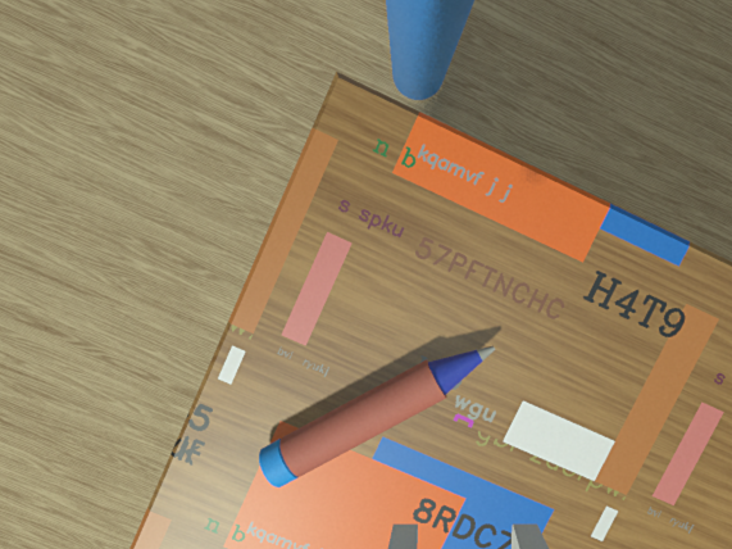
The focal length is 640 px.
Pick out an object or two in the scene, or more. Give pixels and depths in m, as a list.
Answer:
- marker [366, 417]: 0.251 m

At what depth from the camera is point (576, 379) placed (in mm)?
261

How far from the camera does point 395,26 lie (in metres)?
0.668

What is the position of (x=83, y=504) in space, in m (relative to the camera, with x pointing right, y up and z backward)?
(-0.524, -0.432, -1.260)

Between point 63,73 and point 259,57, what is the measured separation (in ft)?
1.096

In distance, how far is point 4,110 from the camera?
3.823ft

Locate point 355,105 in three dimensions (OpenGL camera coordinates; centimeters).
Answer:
(-0.3, 6.6, -25.1)

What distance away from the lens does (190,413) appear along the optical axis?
27.4 centimetres

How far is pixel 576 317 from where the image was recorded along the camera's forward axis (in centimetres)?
25.8

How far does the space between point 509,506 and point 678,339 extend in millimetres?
101

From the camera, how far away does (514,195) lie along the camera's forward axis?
252 mm

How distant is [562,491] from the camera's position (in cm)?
26.9

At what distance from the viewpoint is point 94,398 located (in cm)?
122.9

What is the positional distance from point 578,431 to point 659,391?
0.125 ft
